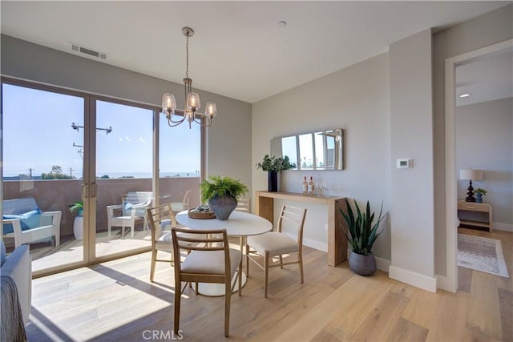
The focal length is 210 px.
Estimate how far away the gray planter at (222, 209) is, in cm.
217.0
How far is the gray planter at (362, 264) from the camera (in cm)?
246.1
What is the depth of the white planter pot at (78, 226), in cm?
274.0
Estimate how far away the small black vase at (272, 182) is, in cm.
379.3
